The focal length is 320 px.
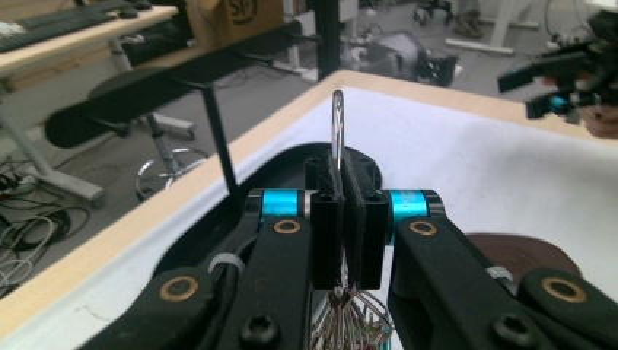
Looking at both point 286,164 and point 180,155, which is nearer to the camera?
point 286,164

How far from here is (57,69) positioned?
1398 millimetres

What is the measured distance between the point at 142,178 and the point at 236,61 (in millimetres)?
1384

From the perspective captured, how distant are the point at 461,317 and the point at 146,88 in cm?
24.0

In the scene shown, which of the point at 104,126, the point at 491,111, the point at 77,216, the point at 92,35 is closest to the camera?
the point at 104,126

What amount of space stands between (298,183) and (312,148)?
54 millimetres

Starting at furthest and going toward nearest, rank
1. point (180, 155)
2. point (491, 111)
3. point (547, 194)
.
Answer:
point (180, 155) → point (491, 111) → point (547, 194)

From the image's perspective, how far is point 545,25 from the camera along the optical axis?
96.37 inches

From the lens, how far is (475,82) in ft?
6.512

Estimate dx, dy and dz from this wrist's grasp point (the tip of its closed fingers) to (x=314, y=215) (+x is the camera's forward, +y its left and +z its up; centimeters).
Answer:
(-2.8, 0.8, -0.3)

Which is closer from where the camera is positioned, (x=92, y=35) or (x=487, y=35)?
(x=92, y=35)

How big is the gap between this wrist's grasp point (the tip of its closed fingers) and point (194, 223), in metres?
0.259

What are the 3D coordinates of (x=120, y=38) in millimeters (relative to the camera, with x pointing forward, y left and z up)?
(1586, 955, 689)

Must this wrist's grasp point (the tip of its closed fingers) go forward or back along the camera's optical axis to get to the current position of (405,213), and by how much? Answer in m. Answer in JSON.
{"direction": "back", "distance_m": 0.028}

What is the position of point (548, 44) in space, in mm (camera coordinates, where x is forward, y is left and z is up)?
(2338, -1785, 972)

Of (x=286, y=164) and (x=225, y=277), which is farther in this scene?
(x=286, y=164)

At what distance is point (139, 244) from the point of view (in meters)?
0.358

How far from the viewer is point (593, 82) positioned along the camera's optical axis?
30.6 cm

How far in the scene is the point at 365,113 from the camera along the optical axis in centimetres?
54.6

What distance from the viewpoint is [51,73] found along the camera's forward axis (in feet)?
4.549

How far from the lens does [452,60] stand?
177.4cm

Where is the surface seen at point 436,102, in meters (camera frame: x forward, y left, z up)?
(0.582, -0.234, 0.133)

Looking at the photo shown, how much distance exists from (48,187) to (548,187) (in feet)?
6.150

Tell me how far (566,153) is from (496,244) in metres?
0.241

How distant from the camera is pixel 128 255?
0.346 meters

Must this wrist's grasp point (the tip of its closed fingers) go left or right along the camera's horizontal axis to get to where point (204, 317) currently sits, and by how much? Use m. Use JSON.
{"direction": "left", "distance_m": 0.028}

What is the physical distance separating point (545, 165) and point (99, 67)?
5.970 feet
